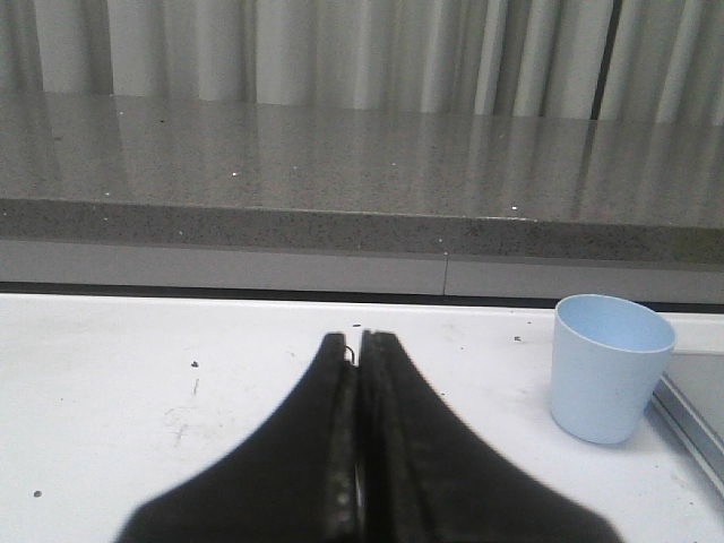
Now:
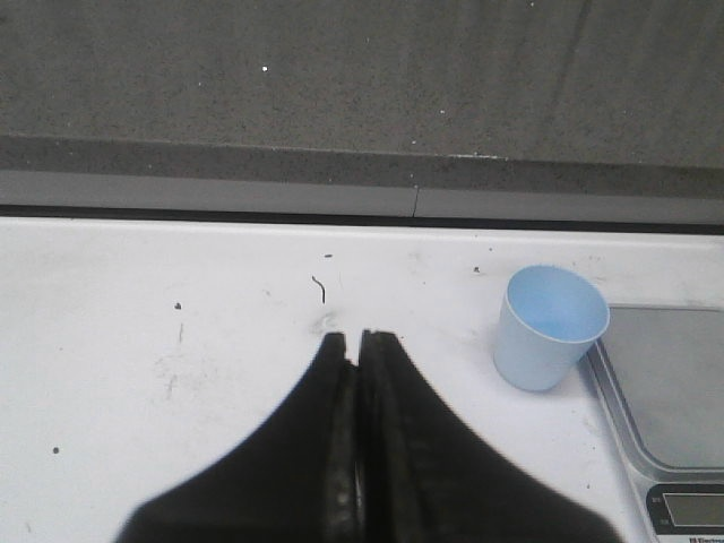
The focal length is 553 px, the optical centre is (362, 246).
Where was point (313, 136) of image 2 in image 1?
[342, 204]
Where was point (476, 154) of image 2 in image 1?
[504, 216]
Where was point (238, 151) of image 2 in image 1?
[268, 214]
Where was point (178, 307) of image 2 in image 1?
[194, 365]
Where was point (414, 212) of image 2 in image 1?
[445, 289]
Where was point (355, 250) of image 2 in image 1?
[385, 321]
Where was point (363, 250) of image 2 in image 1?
[394, 321]
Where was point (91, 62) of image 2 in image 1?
[134, 161]
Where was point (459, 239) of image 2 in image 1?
[495, 313]
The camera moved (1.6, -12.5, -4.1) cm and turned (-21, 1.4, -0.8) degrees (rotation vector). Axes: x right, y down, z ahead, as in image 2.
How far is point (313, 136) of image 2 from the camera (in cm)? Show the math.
Match in image 1: (342, 204)
Lens distortion: small
Without the rotation = (342, 204) rotated by (21, -1.4, 0.8) degrees = (328, -17)
Disparity in y = -17 − 136 = -153 px
Pixels from centre = -17 − 246 = -263 px
Depth = (focal length × move down − pixels from centre × move ahead) / disparity = (553 × (-12.5) − (-263) × (-4.1)) / (-153) = (-6912.5 − 1078.3) / (-153) = -7990.8 / (-153) = 52.2 cm
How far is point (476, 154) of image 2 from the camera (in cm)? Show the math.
Match in image 1: (504, 216)
Lens distortion: small
Without the rotation = (504, 216) rotated by (21, -1.4, 0.8) degrees = (504, 2)
Disparity in y = 2 − 154 = -152 px
Pixels from centre = 2 − 246 = -244 px
Depth = (focal length × move down − pixels from centre × move ahead) / disparity = (553 × (-12.5) − (-244) × (-4.1)) / (-152) = (-6912.5 − 1000.4) / (-152) = -7912.9 / (-152) = 52.1 cm
